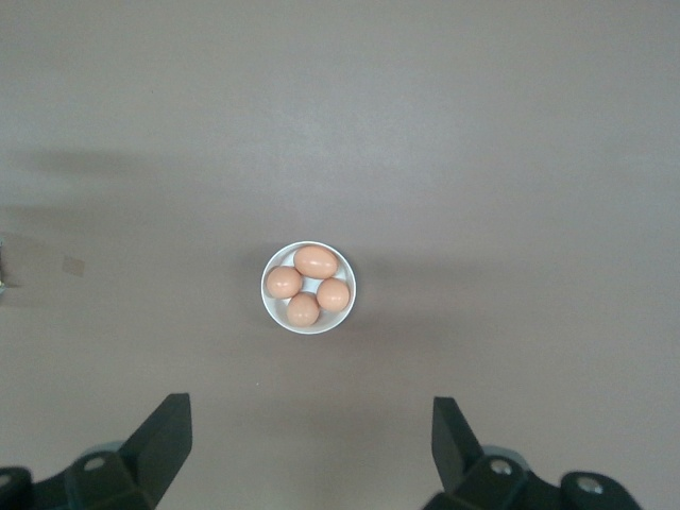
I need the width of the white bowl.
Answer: approx. 119 mm
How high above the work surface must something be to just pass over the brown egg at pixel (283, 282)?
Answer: approx. 52 mm
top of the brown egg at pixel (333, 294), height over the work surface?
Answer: approx. 51 mm
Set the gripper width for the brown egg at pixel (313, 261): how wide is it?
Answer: approx. 54 mm
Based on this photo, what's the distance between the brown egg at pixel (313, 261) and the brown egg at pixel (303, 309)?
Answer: approx. 61 mm
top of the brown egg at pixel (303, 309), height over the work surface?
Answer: approx. 52 mm
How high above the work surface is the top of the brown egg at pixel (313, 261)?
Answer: approx. 44 mm
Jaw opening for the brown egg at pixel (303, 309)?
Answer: approx. 41 mm
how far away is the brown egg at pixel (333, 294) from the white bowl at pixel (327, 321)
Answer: approx. 40 mm
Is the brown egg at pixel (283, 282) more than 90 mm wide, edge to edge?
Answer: no
